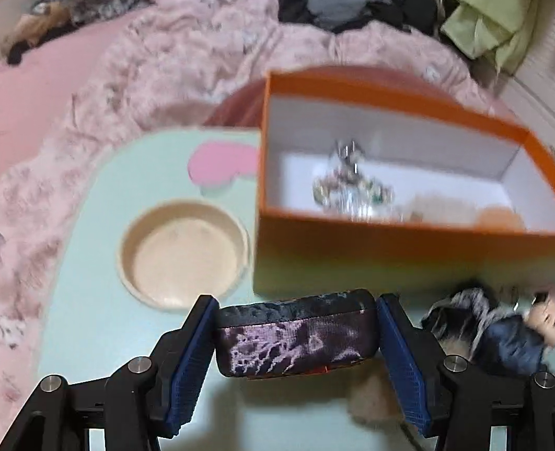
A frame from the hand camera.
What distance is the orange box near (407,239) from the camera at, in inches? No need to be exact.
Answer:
5 in
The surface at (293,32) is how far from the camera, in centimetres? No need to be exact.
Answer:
61 cm
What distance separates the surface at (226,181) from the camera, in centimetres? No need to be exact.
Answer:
23 cm
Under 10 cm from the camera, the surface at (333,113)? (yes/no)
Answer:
no
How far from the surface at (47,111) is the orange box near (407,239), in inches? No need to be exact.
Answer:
29 in
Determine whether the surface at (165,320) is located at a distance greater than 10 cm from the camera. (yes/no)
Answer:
yes
